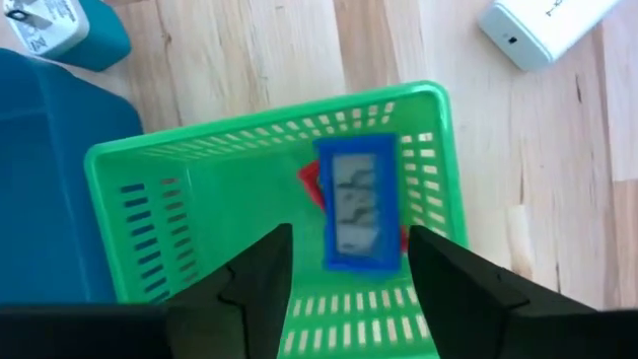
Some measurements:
please estimate depth for the grey label @ <356, 205>

~157mm

What's the range from the camera to the spot at <235, 104>?

~191mm

